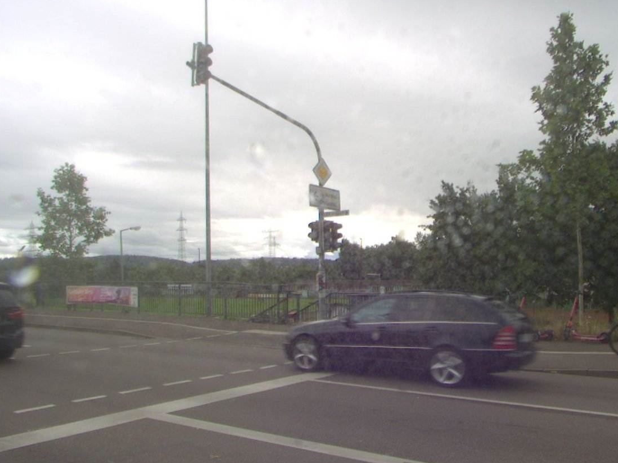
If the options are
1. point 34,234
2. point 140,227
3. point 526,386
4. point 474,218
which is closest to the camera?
point 526,386

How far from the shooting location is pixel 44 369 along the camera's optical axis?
10.2 metres

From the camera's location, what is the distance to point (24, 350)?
11326 mm

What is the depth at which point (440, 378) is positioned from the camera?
8.85 metres

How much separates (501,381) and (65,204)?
24372 mm

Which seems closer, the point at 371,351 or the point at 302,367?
the point at 371,351

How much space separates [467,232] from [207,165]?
2517 cm

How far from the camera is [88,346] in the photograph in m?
13.7

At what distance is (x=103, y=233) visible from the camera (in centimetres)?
2870

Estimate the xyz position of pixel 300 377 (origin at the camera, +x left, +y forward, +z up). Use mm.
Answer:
(137, 9128, -2353)

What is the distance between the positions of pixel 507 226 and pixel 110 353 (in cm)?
3914

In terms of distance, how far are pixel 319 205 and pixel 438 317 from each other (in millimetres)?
7986

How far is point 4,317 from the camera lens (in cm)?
1060

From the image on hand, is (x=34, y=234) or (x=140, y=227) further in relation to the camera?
(x=140, y=227)

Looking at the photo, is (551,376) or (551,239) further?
(551,239)

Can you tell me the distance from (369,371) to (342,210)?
6.70 m

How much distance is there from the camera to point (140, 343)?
1451cm

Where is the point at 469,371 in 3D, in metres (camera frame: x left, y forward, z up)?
(-2.40, 7.91, -2.00)

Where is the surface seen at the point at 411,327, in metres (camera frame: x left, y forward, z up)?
(-1.62, 8.51, -1.46)

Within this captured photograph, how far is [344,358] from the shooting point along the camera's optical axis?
924cm

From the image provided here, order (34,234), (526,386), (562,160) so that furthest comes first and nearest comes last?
1. (34,234)
2. (562,160)
3. (526,386)

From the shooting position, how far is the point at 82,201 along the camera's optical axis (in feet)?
91.7

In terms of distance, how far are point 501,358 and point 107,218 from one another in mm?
25240
